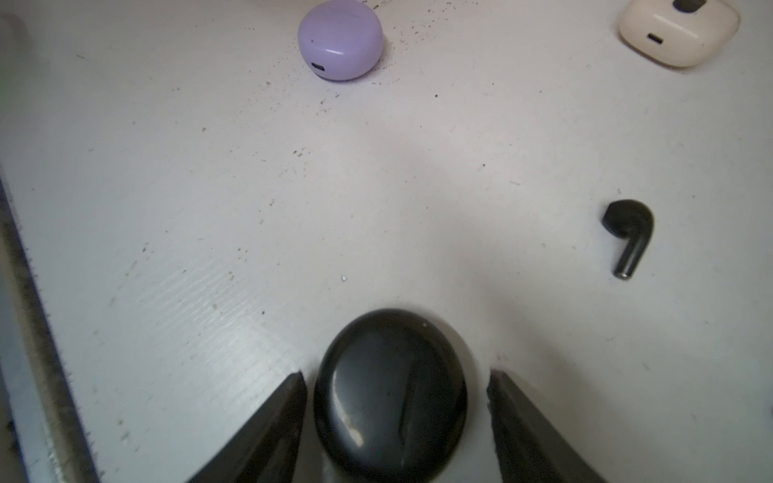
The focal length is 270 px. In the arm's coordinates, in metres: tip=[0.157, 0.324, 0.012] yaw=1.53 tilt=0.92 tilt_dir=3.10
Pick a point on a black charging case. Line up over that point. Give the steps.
Black charging case: pixel (391, 397)
Going straight down, the gripper lands at: (393, 388)
Offset right in the image ≈ 0.000 m
Offset up in the image ≈ -0.002 m
Image right, in the arm's axes = (cos(yaw), sin(yaw)) = (cos(1.53), sin(1.53)) = (0.041, 0.999)
Image up, in the arm's axes = (-sin(yaw), cos(yaw)) = (-0.999, 0.041)
Move = offset right · image right + offset up · image up = 0.000 · (0.041, 0.999) + (-0.002) · (-0.999, 0.041) = (0.002, 0.000) m
New position = tip + move = (0.157, 0.324) + (0.002, 0.000) = (0.159, 0.324) m
Distance to move = √(0.002² + 0.000²) = 0.002 m
Lined up before moving (within 0.02 m)? 0.002 < 0.02, so yes
